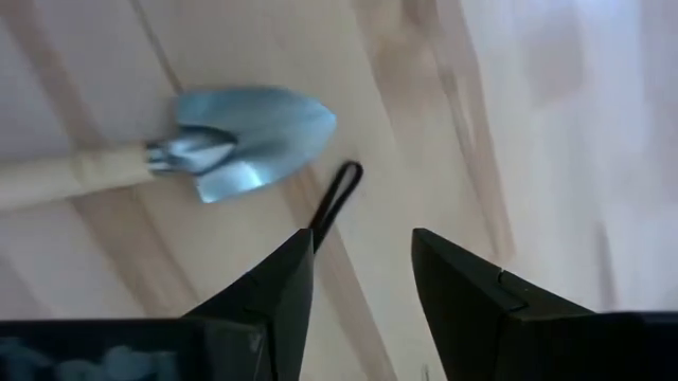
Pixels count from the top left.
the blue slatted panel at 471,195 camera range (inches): not in view
est. distance the silver-bladed trowel at 249,138 to the spot at 174,280 (inches): 2.9
